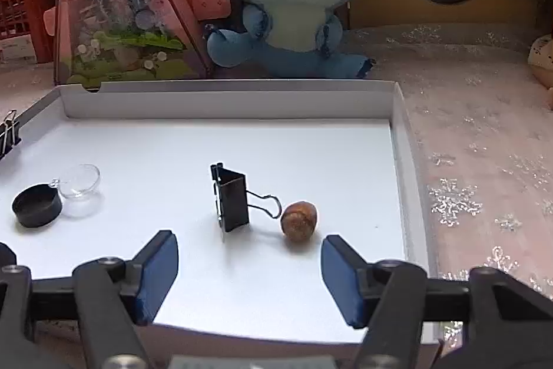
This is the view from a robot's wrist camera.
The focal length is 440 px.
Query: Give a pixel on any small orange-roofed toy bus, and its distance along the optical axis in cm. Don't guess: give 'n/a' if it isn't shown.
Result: n/a
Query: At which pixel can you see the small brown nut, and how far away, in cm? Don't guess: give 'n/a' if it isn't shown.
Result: column 298, row 221, 22.6 cm
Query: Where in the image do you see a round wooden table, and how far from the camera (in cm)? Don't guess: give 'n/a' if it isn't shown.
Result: n/a
